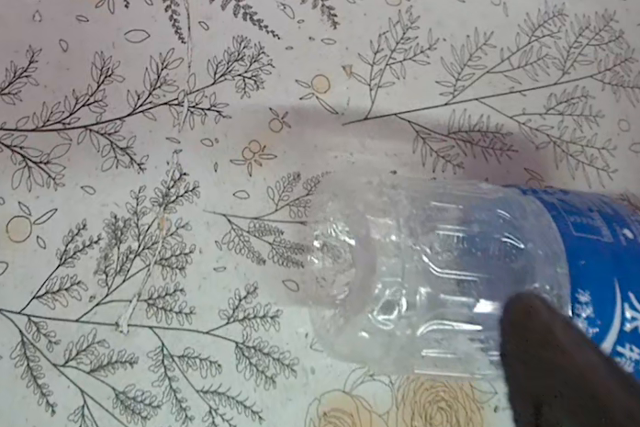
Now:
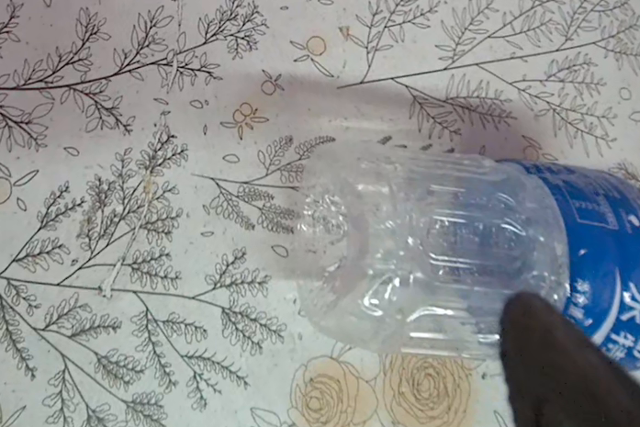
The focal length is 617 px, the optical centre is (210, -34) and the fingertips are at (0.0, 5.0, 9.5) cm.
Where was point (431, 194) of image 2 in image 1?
[432, 210]
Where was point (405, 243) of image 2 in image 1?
[410, 258]
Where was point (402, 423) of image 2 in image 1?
out of view
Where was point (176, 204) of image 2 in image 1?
[190, 240]
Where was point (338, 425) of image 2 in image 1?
out of view
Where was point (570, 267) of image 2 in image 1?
[570, 278]
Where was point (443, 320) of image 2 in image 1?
[452, 336]
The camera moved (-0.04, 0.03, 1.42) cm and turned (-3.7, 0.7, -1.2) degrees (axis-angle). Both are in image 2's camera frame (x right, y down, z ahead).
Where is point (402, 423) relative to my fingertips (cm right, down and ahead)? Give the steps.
Match in image 1: out of view, so can't triangulate
Depth by eye ≈ 22.6 cm
Right of the camera ≈ 7.1 cm
Down from the camera ≈ 15.7 cm
From the fingertips = (right, down, depth) - fingertips = (7.1, 15.7, 22.6) - (0.0, 5.0, 9.5) = (7.1, 10.7, 13.1) cm
Is that point where the fingertips would close? no
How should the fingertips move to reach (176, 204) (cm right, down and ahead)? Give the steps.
Match in image 1: (190, 240)
Lens distortion: small, but non-square pixels can throw off triangulation
Depth by eye ≈ 22.9 cm
Right of the camera ≈ -1.3 cm
Down from the camera ≈ 8.2 cm
From the fingertips = (right, down, depth) - fingertips = (-1.3, 8.2, 22.9) - (0.0, 5.0, 9.5) = (-1.3, 3.2, 13.4) cm
Is that point where the fingertips would close? no
